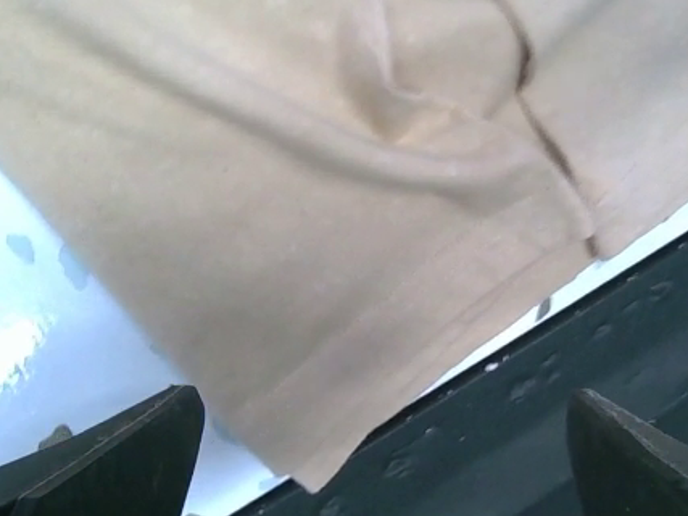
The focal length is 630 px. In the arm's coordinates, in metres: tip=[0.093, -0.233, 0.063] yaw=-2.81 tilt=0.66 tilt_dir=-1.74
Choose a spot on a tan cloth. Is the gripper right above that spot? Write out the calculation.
Tan cloth: pixel (261, 108)
Spot straight below the gripper: (328, 335)
Error right in the picture: about -0.017 m
Error up in the picture: about 0.066 m
Picture right, in the arm's axes = (cos(yaw), sin(yaw)) = (cos(-2.81), sin(-2.81)) = (-0.946, -0.326)
Picture up, in the arm's axes = (-sin(yaw), cos(yaw)) = (0.326, -0.946)
Move = error right * picture right + error up * picture up = -0.017 * (-0.946, -0.326) + 0.066 * (0.326, -0.946) = (0.038, -0.057) m
New position = tip + move = (0.093, -0.233) + (0.038, -0.057) = (0.131, -0.290) m
Length of the move = sqrt(0.038^2 + (-0.057)^2) = 0.069 m
Lined up (within 0.02 m)? 0.069 >= 0.02, so no
